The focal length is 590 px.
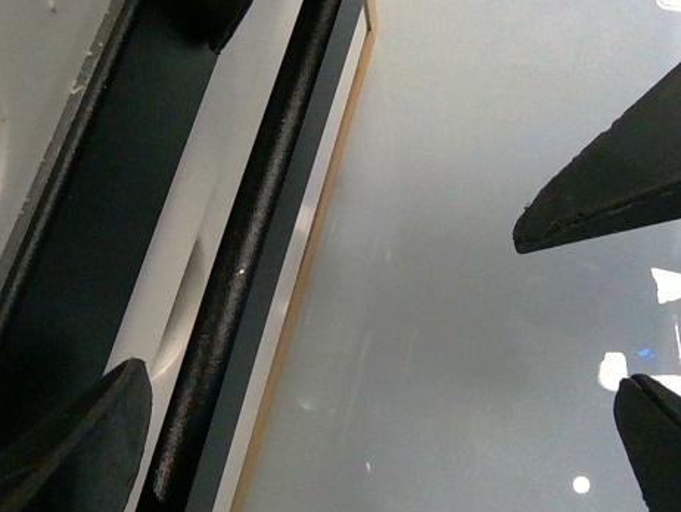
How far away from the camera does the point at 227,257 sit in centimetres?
9.2

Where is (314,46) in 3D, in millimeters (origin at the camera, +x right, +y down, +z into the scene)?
(-5, -36, 103)

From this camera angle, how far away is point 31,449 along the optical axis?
7.5cm

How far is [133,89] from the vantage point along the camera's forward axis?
0.325ft

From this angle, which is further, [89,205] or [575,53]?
[575,53]

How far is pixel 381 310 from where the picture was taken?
0.253 metres

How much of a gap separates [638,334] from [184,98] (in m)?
0.201

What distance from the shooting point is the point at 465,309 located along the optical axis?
24.8 cm

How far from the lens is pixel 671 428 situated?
3.40 inches

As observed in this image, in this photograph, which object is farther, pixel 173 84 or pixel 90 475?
pixel 173 84

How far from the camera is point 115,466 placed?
86mm

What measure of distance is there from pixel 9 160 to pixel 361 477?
7.39 inches

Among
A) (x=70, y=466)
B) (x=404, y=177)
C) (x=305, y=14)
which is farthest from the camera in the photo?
(x=404, y=177)

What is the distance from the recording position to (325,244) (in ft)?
0.879

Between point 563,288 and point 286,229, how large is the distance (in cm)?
17.6

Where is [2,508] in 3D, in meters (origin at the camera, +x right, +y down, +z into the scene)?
(-0.038, 0.028, 0.065)

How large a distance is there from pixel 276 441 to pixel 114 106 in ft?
0.582

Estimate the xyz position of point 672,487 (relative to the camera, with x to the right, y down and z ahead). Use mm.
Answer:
(49, 34, 86)

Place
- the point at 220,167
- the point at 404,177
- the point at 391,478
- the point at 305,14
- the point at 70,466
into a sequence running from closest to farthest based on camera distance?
1. the point at 70,466
2. the point at 305,14
3. the point at 220,167
4. the point at 391,478
5. the point at 404,177

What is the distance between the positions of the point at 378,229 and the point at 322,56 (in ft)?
0.544

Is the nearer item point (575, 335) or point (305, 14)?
point (305, 14)

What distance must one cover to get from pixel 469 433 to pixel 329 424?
56 millimetres

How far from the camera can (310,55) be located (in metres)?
0.102
